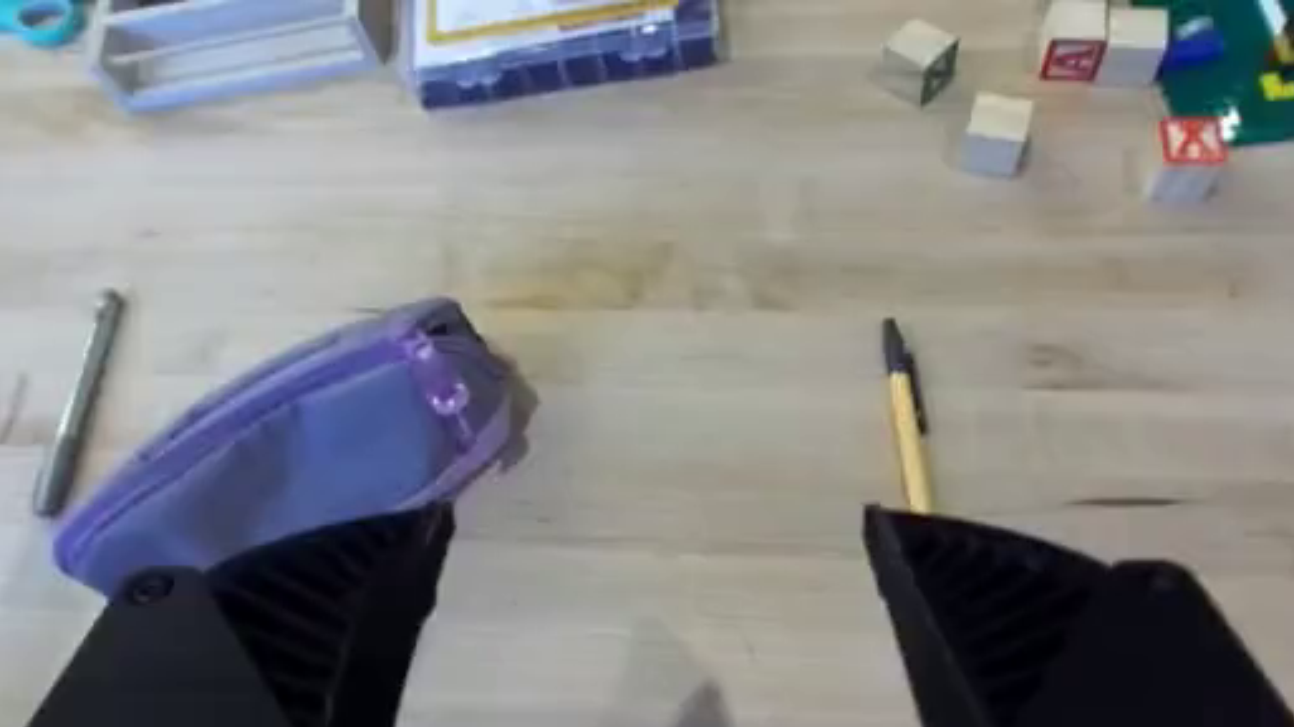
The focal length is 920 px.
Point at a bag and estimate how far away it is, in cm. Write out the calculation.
Pixel: (354, 430)
Endpoints: (86, 500), (512, 377)
Apparent size = sqrt((512 - 86)^2 + (500 - 377)^2) = 443 px
True size: about 19.7 cm
Depth = focal length * true size / apparent size = 920 * 19.7 / 443 = 40.9 cm
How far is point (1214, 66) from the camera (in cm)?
51.8
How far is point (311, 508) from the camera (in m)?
0.43
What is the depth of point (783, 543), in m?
0.45
